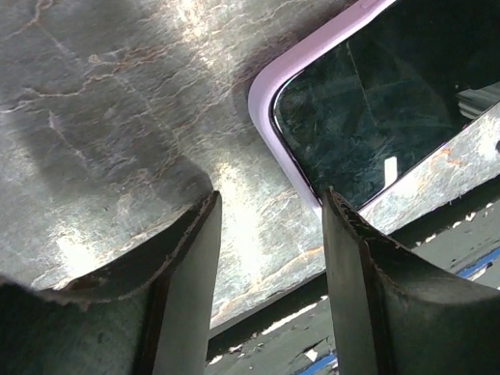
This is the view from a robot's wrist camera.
If the phone at pixel (379, 87) were slid sideways to the farther side edge of the photo, which edge would it reach, right or left?
[A] right
[B] left
Answer: B
If the image were mistakenly rotated a full 360 degrees, which side of centre would the lilac case at pixel (334, 32) land on, left or right?
[A] left
[B] right
Answer: B
